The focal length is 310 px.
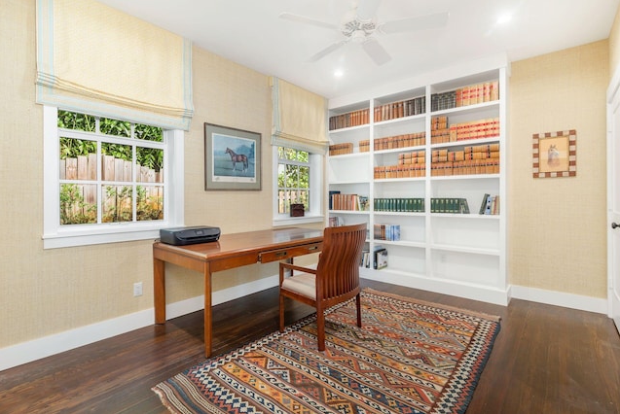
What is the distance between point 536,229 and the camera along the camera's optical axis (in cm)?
333

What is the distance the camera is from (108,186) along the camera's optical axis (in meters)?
2.63

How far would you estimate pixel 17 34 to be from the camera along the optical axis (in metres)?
2.04

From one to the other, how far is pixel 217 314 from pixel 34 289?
1393 millimetres

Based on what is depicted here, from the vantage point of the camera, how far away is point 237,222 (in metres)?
3.48

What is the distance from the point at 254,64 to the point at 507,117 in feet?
9.28

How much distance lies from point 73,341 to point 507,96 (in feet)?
15.1

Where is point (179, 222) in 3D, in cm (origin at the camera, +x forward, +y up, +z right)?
(293, -14, -124)

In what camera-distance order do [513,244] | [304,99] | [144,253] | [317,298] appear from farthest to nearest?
1. [304,99]
2. [513,244]
3. [144,253]
4. [317,298]

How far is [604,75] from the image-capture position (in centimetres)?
295

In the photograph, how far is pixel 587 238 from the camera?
10.1 feet

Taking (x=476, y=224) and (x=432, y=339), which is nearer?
(x=432, y=339)

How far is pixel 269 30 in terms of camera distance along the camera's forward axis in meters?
2.75

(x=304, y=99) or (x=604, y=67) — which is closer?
(x=604, y=67)

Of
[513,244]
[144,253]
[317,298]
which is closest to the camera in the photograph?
[317,298]

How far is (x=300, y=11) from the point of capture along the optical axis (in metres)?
2.48

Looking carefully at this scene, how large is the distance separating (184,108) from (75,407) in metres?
2.35

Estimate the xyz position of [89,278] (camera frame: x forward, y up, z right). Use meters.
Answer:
(2.38, -0.55, -1.71)

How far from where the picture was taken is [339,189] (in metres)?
4.93

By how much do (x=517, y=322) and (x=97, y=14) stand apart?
431 centimetres

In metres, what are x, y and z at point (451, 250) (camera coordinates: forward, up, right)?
(3.63, -0.51, 1.67)

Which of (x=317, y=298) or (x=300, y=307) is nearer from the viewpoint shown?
(x=317, y=298)

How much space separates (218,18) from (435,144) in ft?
8.73
